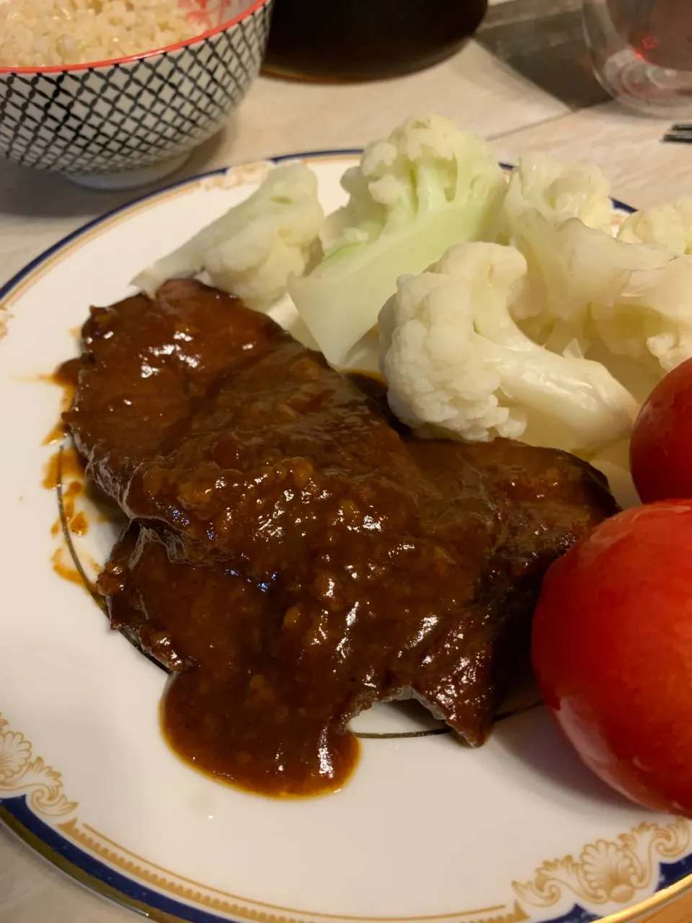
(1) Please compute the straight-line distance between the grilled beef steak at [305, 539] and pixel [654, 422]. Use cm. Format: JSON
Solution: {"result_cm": 9.7}
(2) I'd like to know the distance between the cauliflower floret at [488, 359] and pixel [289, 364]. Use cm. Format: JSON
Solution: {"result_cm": 6.0}
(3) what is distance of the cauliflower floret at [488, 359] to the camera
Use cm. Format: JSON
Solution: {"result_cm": 33.0}
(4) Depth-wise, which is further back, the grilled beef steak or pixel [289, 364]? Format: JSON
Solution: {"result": "pixel [289, 364]"}
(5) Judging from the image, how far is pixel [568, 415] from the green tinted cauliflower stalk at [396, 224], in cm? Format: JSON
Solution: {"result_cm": 8.4}
